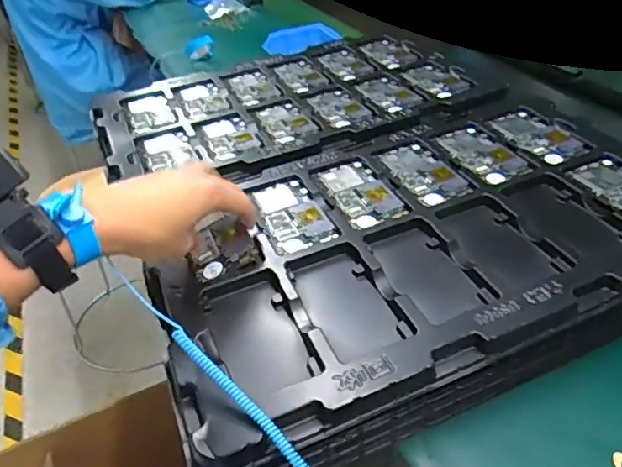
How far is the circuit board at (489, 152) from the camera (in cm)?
62.6
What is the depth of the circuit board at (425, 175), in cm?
60.5
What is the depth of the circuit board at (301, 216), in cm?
56.4
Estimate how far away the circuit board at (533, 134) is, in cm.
64.6
